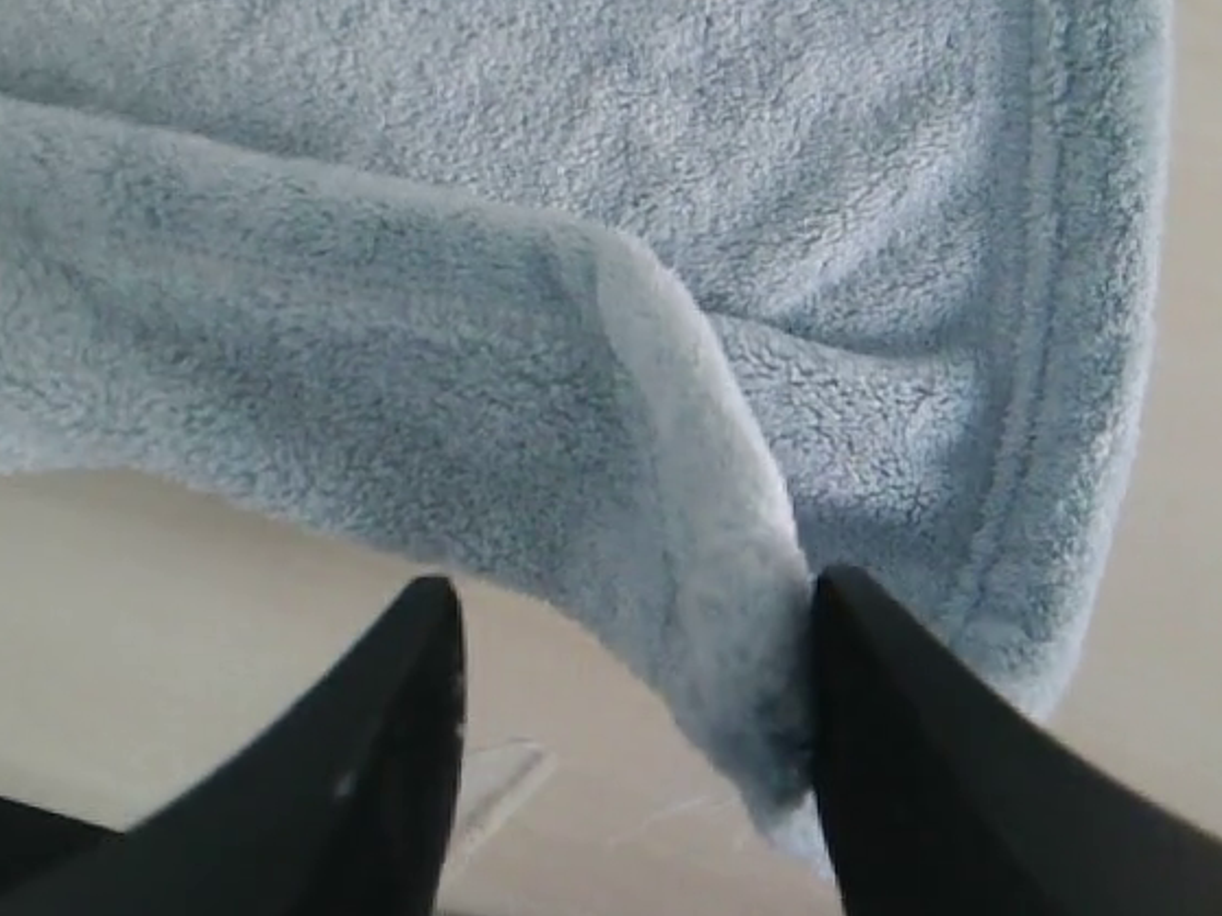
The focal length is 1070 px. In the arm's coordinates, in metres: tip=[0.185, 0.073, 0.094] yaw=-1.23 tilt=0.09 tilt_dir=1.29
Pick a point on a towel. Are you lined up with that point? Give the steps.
Towel: at (807, 353)
Going straight down, the gripper lands at: (664, 369)
Offset right in the image ~ 0.028 m
Offset up in the image ~ 0.006 m
Image right, in the arm's axes = (cos(yaw), sin(yaw)) = (cos(-1.23), sin(-1.23)) = (0.334, -0.942)
Image up, in the arm's axes = (-sin(yaw), cos(yaw)) = (0.942, 0.334)
Move = offset right * image right + offset up * image up = 0.028 * (0.334, -0.942) + 0.006 * (0.942, 0.334) = (0.015, -0.024) m
New position = tip + move = (0.185, 0.073) + (0.015, -0.024) = (0.200, 0.049) m
Distance to move = sqrt(0.015**2 + (-0.024)**2) = 0.028 m
Lined up (within 0.02 m)? 0.028 >= 0.02, so no
